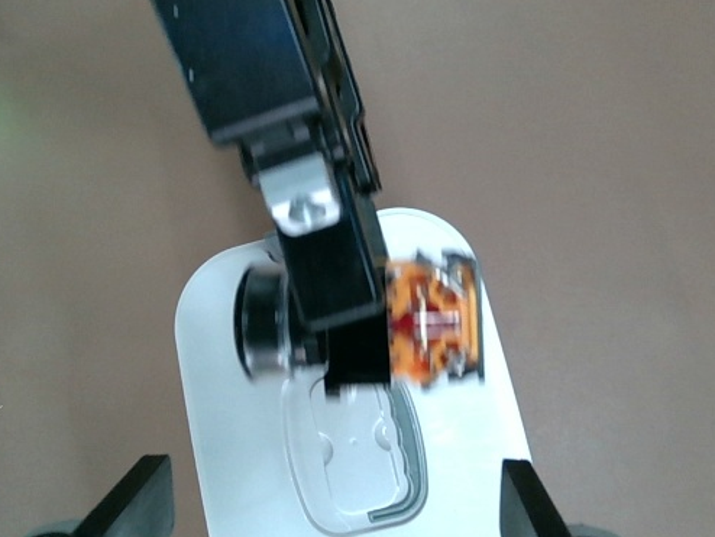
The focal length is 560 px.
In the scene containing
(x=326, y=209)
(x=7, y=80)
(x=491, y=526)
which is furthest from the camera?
(x=7, y=80)

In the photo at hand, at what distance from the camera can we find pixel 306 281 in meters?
0.257

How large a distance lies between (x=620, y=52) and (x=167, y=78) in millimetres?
505

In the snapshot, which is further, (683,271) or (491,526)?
(683,271)

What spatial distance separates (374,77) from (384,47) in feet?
0.124

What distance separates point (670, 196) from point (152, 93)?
0.578 meters

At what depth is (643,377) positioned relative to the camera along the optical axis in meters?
0.530

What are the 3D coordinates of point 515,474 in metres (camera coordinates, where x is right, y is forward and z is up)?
(0.039, 0.136, -0.051)

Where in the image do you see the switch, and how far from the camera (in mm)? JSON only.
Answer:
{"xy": [433, 326], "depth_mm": 275}

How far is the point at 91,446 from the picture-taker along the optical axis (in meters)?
0.598

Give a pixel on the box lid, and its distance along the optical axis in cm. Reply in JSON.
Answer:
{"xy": [346, 513], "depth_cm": 41.0}

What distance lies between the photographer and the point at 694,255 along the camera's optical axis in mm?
540

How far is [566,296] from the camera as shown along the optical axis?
55.2cm

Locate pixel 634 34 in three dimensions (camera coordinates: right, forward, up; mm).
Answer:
(296, 584, 251)

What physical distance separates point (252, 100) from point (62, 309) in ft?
1.697

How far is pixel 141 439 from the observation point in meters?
0.592

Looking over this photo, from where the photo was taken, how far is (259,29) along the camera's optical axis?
0.663 feet

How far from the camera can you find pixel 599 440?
0.526 meters

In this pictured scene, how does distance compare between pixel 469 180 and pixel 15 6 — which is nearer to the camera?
pixel 469 180
